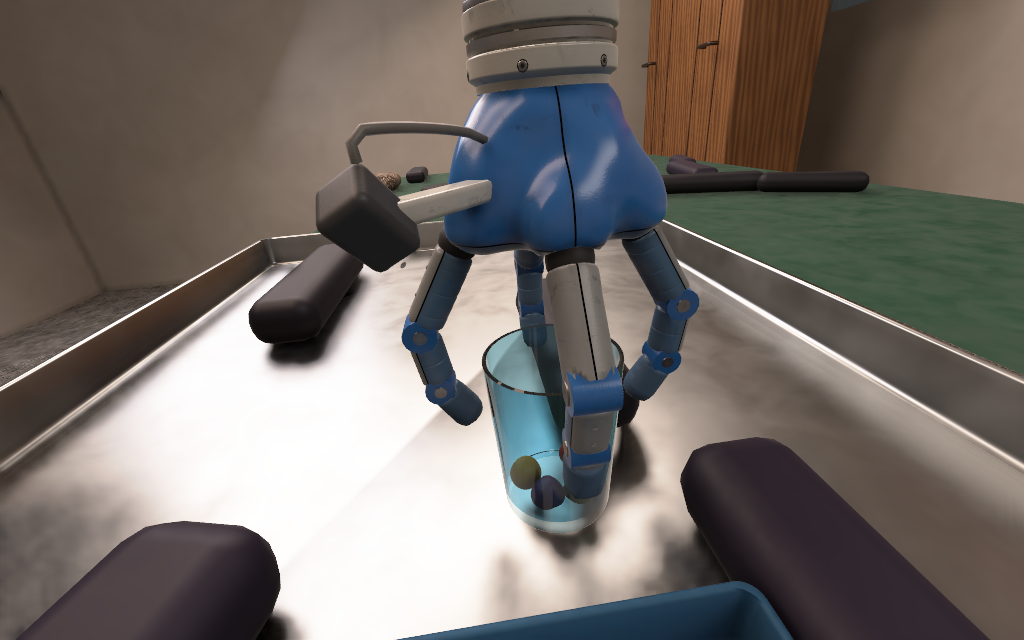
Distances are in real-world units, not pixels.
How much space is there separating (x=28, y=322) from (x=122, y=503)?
420.8 centimetres

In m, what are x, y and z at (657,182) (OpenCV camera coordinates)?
(0.057, -0.054, 0.165)

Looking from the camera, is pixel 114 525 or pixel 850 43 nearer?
pixel 114 525

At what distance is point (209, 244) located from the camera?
3.570m

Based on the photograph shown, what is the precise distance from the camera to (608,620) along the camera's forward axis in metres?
0.149

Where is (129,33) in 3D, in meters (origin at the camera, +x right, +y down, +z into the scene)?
(-2.678, -2.006, 2.935)

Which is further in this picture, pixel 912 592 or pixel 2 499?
pixel 2 499

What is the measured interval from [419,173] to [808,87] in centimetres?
206.2

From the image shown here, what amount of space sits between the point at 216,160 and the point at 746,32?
371.0cm

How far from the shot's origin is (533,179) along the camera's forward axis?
0.150 m

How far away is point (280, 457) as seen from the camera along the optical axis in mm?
284

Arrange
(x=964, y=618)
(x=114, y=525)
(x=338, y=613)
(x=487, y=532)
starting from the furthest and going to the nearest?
1. (x=114, y=525)
2. (x=487, y=532)
3. (x=338, y=613)
4. (x=964, y=618)

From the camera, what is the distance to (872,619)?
130mm

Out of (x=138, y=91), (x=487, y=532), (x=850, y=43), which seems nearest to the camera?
(x=487, y=532)

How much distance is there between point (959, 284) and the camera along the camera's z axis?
1.543ft

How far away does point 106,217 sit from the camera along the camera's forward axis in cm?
339.2

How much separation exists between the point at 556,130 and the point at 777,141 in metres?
2.717

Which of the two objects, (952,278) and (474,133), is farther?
(952,278)

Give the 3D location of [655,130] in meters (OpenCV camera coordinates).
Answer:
(1.034, -1.365, 3.020)

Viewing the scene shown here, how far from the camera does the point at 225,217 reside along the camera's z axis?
11.475ft

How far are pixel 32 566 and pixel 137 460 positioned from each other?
7.8cm

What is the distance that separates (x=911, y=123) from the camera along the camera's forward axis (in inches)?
90.46

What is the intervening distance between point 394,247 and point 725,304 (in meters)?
0.422
